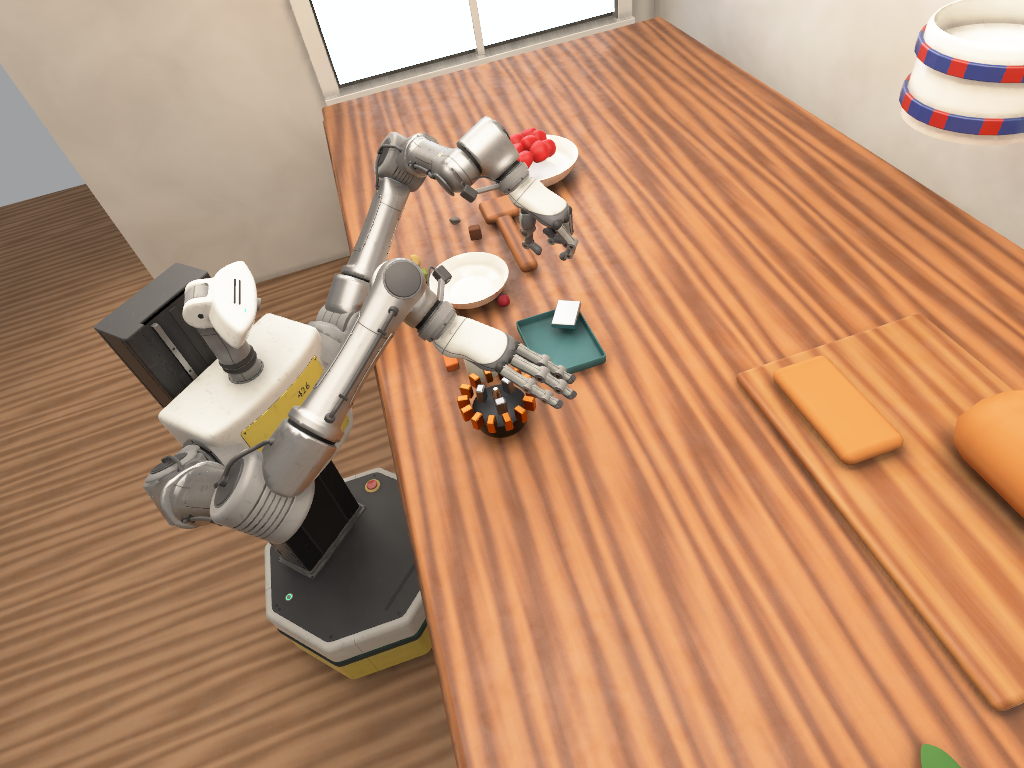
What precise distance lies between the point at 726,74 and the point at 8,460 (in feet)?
10.329

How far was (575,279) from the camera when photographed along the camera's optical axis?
1464 mm

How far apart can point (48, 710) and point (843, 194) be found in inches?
104.28

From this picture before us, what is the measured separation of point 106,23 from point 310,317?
1319 mm

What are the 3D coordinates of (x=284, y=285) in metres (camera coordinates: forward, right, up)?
(3.146, -1.148, 0.497)

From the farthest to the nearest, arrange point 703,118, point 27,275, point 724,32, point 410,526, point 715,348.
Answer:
1. point 27,275
2. point 724,32
3. point 703,118
4. point 715,348
5. point 410,526

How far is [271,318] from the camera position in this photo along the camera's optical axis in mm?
1299

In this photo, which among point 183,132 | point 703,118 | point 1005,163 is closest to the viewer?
point 1005,163

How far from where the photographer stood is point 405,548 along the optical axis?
1764 mm

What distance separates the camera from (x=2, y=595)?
215.2cm

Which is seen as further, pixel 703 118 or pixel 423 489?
pixel 703 118

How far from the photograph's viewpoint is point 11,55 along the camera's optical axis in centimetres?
228.0

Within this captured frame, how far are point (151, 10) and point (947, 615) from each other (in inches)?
116.24

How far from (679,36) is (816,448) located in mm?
1900

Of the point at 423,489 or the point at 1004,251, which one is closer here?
the point at 423,489

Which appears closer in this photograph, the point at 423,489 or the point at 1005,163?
the point at 423,489

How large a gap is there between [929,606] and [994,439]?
0.262 m

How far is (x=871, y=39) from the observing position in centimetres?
172.6

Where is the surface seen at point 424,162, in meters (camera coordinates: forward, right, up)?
(1.183, -0.166, 0.420)

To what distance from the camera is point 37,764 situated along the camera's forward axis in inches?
69.31

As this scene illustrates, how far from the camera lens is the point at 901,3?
5.252ft

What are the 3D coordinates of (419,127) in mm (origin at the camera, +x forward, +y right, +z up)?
(2120, -314, 872)

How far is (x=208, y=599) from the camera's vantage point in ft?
6.661
